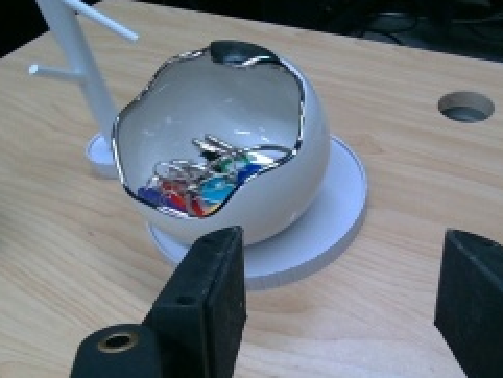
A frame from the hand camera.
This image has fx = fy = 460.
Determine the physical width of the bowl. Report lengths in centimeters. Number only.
12.5

